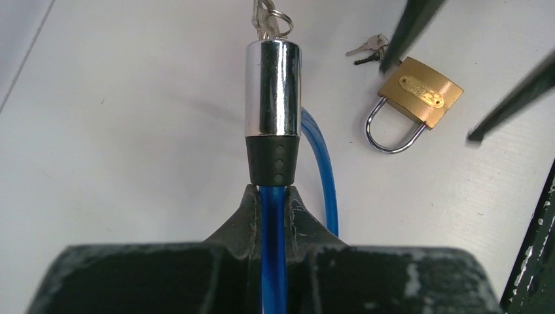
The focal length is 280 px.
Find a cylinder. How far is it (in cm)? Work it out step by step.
Location: (272, 74)
Edges: (272, 40), (272, 135)
Span in the image = 135 - 40 = 95 px
Physical span ≈ 3.7 cm
Depth = focal length · physical span / span in the image = 280 · 3.7 / 95 = 10.9 cm
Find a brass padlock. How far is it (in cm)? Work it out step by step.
Location: (419, 91)
Edges: (374, 147), (437, 72)
Span in the image = √((437 - 374)² + (147 - 72)²) = 98 px
Physical span ≈ 9.8 cm
Depth = focal length · physical span / span in the image = 280 · 9.8 / 98 = 28.0 cm
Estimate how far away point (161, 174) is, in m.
0.360
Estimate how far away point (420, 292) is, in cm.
3.1
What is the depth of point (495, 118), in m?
0.138
